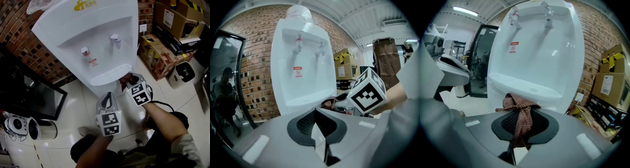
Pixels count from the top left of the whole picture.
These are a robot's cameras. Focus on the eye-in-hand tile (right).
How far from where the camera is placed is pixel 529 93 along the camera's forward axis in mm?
85

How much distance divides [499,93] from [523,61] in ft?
0.430

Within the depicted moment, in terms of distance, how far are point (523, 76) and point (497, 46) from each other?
16.1cm

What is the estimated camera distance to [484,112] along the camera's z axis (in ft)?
1.303

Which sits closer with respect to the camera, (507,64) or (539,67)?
(539,67)

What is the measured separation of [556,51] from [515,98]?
15.4 centimetres

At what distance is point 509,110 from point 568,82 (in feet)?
0.427

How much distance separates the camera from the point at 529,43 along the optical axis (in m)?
0.127

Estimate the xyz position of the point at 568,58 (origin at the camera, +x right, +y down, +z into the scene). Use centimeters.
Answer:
(10.2, -5.8, 8.8)

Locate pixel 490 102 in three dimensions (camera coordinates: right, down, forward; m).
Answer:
(-0.163, 0.092, 0.195)

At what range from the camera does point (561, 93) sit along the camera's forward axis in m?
0.095

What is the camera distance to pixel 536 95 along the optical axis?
83 millimetres

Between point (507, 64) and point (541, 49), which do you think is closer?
point (541, 49)

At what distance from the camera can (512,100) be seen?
0.337ft

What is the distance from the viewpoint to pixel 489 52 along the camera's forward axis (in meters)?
0.492

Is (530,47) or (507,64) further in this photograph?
(507,64)

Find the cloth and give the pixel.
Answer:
(518, 108)

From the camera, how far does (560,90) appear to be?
99mm
